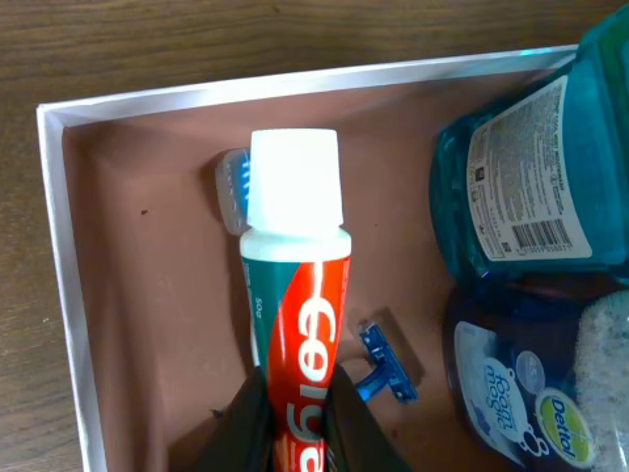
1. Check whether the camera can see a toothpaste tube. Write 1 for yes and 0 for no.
1
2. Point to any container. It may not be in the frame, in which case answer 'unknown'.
<59, 264>
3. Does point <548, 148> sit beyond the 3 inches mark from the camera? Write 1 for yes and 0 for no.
1
